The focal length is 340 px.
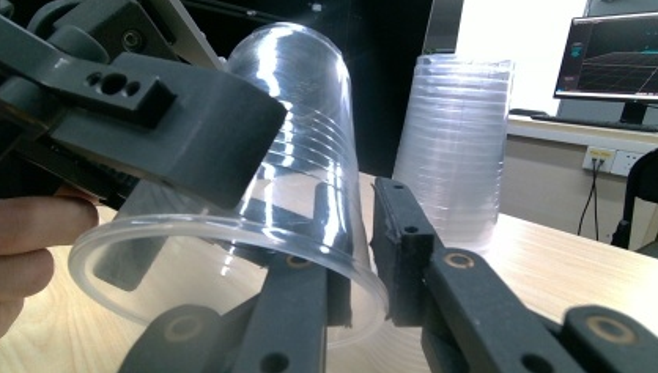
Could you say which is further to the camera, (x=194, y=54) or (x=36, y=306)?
(x=36, y=306)

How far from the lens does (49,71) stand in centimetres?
7.0

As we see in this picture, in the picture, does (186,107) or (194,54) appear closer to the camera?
(186,107)

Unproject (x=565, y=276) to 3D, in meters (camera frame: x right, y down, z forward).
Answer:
(0.239, 0.090, 0.341)

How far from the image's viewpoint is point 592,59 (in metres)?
1.471

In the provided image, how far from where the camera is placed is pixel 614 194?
3.970ft

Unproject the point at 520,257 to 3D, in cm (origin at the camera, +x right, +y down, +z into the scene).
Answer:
(21.1, 7.8, 37.5)

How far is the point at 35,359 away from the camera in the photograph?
202mm

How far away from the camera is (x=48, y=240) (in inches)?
4.85

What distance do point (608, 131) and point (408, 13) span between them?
878 millimetres

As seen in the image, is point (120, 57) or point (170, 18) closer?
point (120, 57)

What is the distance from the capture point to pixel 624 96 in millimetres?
1416

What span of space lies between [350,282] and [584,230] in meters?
1.551

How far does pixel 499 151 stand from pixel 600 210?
1409 millimetres

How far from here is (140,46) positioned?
0.455ft

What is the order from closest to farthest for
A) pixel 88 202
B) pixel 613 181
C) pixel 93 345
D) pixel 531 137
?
pixel 88 202 → pixel 93 345 → pixel 613 181 → pixel 531 137

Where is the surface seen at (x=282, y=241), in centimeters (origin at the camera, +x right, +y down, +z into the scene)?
(-0.9, 1.1, 6.8)

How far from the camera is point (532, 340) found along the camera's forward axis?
1.98 inches

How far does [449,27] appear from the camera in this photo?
2.790 meters

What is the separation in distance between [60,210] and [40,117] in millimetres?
70

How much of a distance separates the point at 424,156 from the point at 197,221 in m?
0.138

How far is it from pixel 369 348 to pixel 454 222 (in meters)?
0.104

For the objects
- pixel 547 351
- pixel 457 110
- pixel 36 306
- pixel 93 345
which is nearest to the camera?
pixel 547 351
